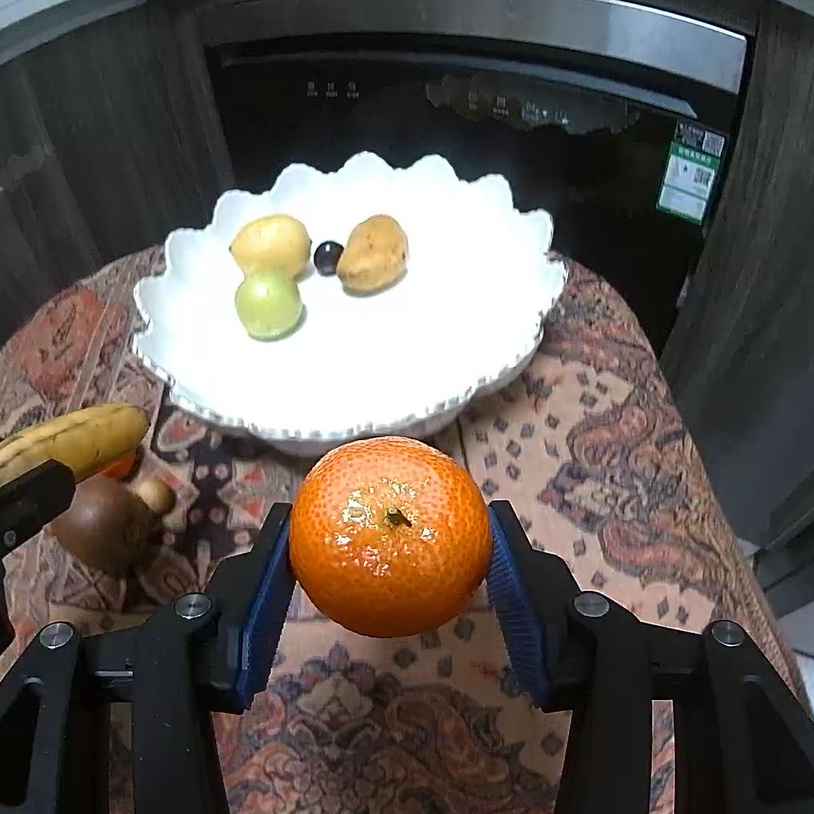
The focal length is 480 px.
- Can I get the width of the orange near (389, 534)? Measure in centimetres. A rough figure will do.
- 4 centimetres
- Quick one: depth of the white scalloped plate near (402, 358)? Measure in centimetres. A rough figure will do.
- 32 centimetres
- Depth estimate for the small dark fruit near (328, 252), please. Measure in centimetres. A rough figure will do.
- 36 centimetres
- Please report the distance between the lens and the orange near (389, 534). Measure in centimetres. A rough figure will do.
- 9 centimetres
